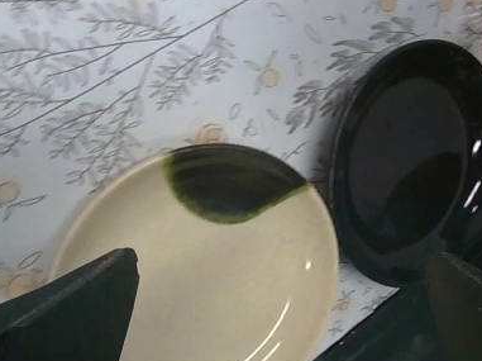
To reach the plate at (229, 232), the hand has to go left.
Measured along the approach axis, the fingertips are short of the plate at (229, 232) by 7.0 centimetres.
